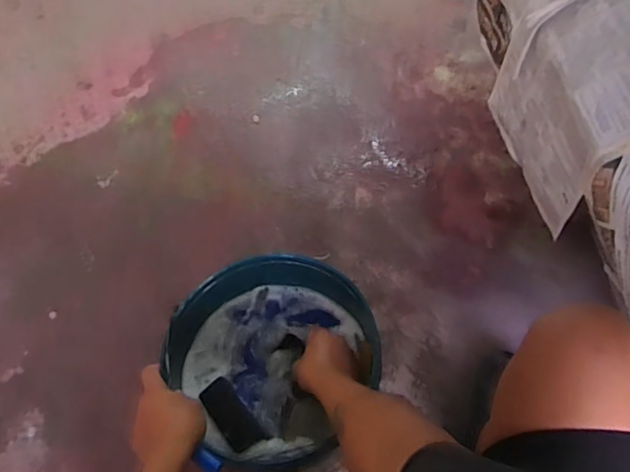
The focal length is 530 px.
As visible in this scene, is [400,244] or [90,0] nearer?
[400,244]

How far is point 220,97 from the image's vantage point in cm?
148.8

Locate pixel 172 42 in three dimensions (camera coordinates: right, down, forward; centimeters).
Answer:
(-44.2, -60.3, 166.1)

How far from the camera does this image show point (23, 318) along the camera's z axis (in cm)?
117.8

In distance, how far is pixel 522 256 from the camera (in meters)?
1.17

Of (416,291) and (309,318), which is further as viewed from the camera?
(416,291)

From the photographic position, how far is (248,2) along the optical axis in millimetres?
1732

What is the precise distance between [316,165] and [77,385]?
73.3 cm

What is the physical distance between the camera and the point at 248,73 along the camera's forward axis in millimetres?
1528

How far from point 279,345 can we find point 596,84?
58.6cm

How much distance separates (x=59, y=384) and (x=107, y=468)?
8.13 inches

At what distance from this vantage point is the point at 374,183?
4.276ft

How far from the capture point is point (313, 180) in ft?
4.31

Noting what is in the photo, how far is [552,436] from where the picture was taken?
1.844 ft

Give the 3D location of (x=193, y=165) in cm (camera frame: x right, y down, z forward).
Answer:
(-30.8, -17.9, 136.1)

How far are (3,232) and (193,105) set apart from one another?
57.6 centimetres

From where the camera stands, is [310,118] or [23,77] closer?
[310,118]

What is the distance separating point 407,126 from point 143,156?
69.7cm

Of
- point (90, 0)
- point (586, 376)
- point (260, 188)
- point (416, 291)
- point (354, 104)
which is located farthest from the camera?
point (90, 0)

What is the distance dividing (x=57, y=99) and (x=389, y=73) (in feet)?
3.13

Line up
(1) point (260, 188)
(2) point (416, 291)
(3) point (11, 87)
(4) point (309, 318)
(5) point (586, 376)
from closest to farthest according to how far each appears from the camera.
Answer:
(5) point (586, 376), (4) point (309, 318), (2) point (416, 291), (1) point (260, 188), (3) point (11, 87)

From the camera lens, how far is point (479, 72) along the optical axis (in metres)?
1.49

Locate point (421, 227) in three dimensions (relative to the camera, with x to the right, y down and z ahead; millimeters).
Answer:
(241, -20, 1207)
